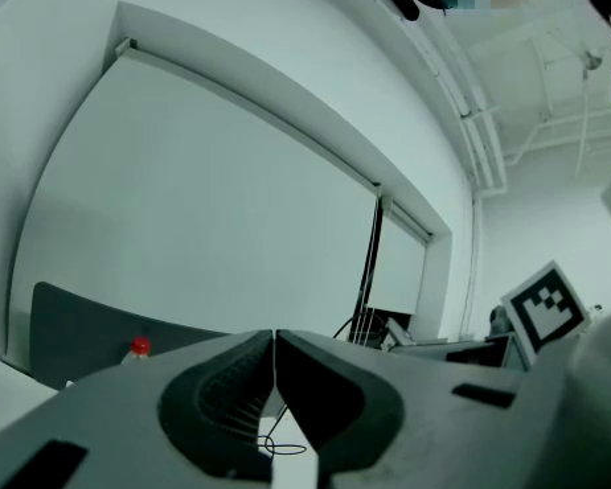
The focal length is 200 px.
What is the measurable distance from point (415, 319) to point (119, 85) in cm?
208.4

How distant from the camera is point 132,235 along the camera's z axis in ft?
1.332

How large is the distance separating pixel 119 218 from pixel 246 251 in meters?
0.383

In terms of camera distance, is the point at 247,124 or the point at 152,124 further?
the point at 247,124

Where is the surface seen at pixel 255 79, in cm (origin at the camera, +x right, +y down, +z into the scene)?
(-15.0, -56.5, 53.8)

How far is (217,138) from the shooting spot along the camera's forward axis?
540 mm

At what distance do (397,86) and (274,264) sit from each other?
52.39 inches

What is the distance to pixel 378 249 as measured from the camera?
1123 mm

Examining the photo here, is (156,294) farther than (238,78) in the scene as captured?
No

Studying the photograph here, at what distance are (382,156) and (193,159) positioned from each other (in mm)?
773

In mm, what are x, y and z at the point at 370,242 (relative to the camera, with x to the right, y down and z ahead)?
(341, -8, 1036)

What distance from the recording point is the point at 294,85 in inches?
21.84

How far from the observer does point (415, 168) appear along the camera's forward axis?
1.027 meters

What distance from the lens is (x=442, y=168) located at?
1368 mm

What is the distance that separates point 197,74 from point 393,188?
106.1 cm

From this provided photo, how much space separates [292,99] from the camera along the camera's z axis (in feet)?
2.009

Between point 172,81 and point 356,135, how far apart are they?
713 millimetres

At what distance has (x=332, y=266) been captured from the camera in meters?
0.831

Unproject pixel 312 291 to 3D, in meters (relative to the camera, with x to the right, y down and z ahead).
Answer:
(0.030, 0.181, 0.769)

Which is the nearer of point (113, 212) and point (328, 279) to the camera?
point (113, 212)

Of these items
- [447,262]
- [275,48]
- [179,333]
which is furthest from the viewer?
[447,262]

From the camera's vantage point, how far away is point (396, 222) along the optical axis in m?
1.249

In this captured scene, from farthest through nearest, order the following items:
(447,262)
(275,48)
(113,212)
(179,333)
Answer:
(447,262) > (275,48) > (113,212) > (179,333)
